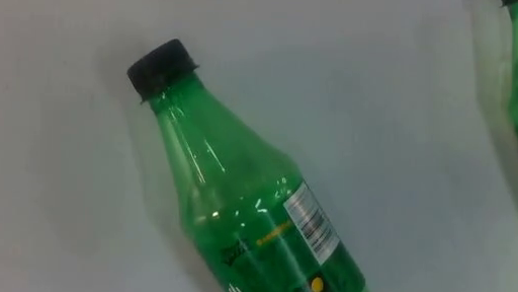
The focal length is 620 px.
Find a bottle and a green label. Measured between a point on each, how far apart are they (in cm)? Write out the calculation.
Bottle: at (254, 220), depth ≈ 27.0 cm
Green label: at (288, 274), depth ≈ 27.1 cm
Gap across the image ≈ 2.8 cm
Depth gap = 27.1 − 27.0 = 0.1 cm
Total distance = √(gap across the image² + depth gap²) = √(2.8² + 0.1²) = 2.8 cm
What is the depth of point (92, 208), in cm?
30.3
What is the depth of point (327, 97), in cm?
34.8
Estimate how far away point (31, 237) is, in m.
0.294
